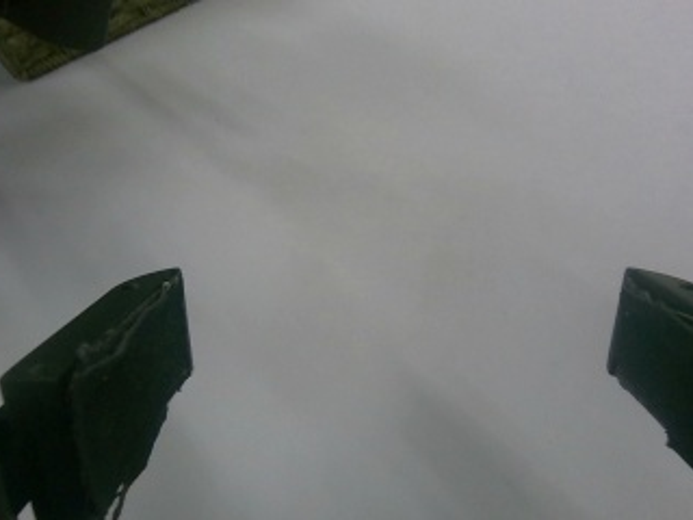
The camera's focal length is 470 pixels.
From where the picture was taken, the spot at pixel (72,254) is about 205 millimeters away.
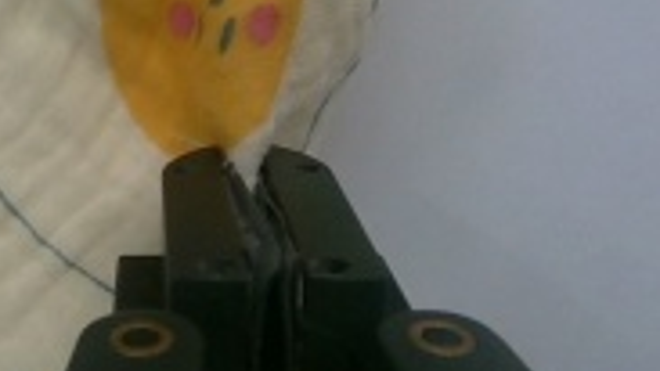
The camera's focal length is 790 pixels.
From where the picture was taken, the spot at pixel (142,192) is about 99 millimeters away.
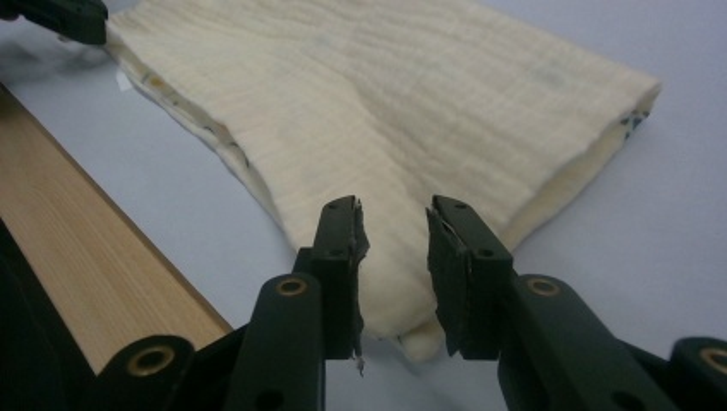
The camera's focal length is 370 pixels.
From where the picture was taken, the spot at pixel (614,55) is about 172 millimeters away.
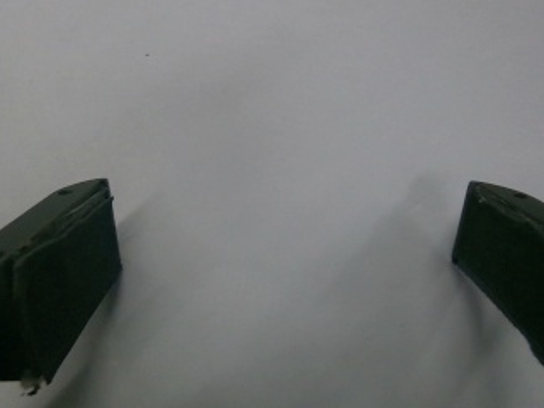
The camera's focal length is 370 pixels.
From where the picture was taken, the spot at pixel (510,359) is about 97 millimeters away.
